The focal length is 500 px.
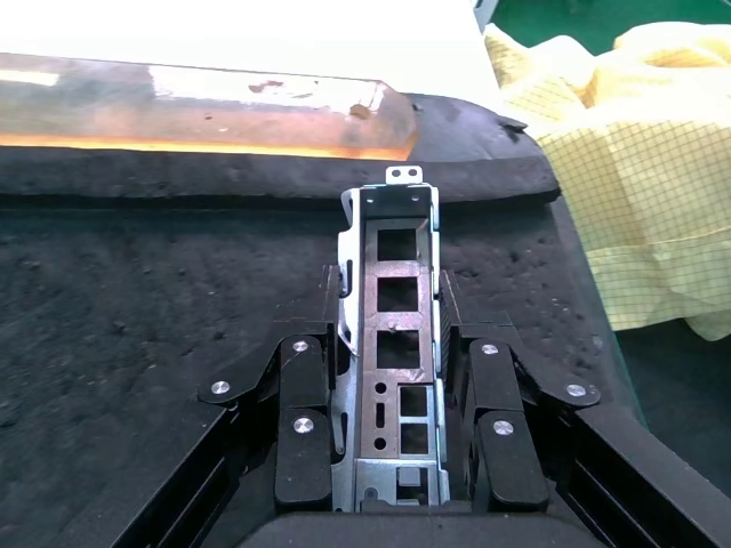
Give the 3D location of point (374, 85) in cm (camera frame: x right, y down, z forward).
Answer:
(0.4, -8.7, 23.0)

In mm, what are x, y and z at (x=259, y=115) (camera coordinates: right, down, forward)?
(-45, -67, 212)

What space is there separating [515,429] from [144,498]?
0.059 metres

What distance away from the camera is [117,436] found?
145 mm

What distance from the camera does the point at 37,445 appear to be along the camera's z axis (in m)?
0.139

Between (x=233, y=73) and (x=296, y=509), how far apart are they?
199 mm

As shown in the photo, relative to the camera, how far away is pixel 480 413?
0.295 ft

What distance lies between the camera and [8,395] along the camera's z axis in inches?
5.63

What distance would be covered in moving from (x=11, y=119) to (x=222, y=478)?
0.171 meters

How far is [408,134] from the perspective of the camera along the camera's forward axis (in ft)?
0.722

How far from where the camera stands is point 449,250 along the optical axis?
0.204 metres

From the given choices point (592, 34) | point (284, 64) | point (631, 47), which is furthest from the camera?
point (592, 34)

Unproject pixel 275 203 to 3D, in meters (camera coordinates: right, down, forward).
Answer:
(-0.035, -0.027, 0.193)

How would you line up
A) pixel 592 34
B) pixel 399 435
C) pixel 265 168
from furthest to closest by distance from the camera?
pixel 592 34 > pixel 265 168 > pixel 399 435

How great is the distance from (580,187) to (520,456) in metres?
0.259

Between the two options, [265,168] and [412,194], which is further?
[265,168]

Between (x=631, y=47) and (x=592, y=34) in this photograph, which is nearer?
(x=631, y=47)

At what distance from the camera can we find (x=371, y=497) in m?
0.127

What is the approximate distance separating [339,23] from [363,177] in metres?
0.122

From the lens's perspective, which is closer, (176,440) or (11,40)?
(176,440)

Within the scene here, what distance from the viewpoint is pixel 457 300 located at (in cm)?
13.1

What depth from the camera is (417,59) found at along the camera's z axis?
28.3 cm

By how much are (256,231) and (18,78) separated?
4.44 inches
